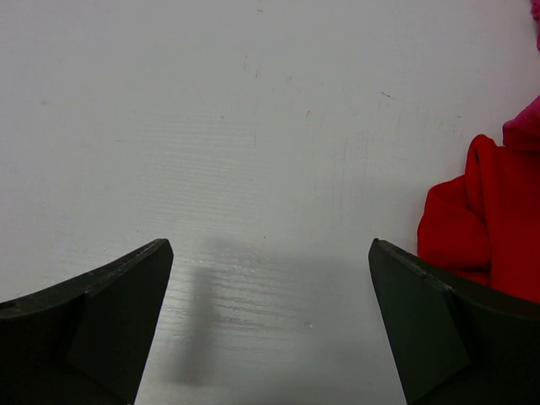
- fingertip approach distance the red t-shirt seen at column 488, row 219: 16 mm
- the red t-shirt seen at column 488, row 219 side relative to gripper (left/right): Right
